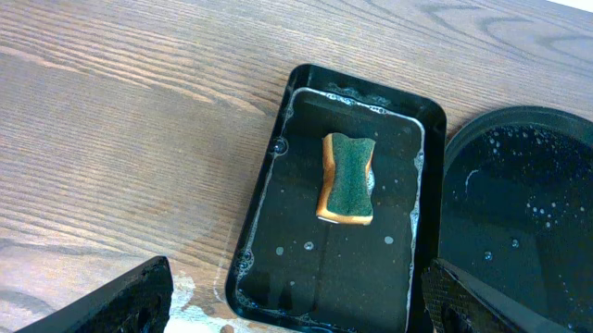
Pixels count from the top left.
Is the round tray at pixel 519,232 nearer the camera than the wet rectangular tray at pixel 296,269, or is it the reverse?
the wet rectangular tray
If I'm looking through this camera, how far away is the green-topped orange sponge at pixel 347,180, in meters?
0.305m
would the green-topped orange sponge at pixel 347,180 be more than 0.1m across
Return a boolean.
false
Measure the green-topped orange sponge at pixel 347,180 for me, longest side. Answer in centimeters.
9.1cm
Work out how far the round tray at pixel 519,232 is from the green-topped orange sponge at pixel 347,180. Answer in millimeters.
218mm
